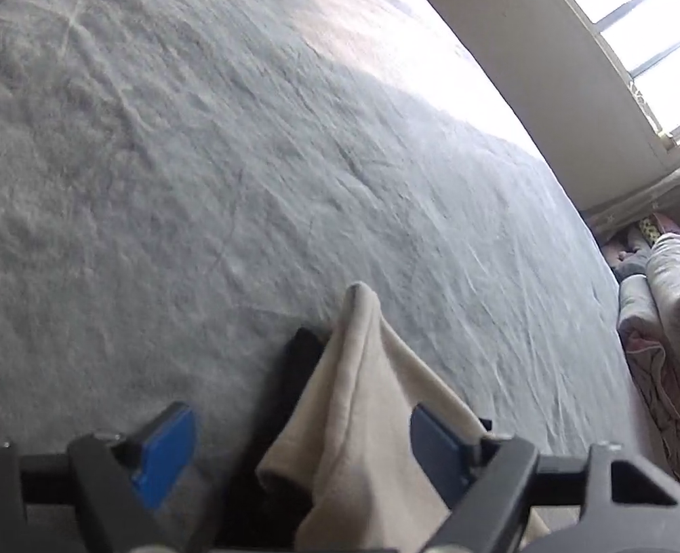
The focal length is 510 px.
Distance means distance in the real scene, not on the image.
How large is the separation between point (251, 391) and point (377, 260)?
15.0cm

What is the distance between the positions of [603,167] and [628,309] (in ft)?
4.753

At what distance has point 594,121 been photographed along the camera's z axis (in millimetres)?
2161

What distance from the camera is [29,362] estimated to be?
126 millimetres

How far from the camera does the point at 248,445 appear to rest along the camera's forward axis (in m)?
0.174

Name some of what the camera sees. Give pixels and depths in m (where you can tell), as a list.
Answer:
- beige garment [354, 424]
- grey bed cover [102, 152]: 0.184 m
- black garment [299, 364]

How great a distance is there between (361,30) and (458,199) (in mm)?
245

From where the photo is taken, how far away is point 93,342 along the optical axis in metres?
0.145

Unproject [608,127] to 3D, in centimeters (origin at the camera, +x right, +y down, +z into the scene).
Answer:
(131.5, -72.2, 214.5)

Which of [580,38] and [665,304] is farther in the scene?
[580,38]

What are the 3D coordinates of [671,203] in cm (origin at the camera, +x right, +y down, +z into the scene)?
(154.8, -34.7, 197.3)

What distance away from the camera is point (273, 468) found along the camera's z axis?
0.141 metres

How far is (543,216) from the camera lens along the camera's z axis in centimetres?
85.1

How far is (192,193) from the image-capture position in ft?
0.701

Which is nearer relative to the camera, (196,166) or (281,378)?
(281,378)

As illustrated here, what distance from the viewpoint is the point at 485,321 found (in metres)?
0.406

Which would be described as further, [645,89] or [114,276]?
[645,89]

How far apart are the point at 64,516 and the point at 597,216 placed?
2.452 meters
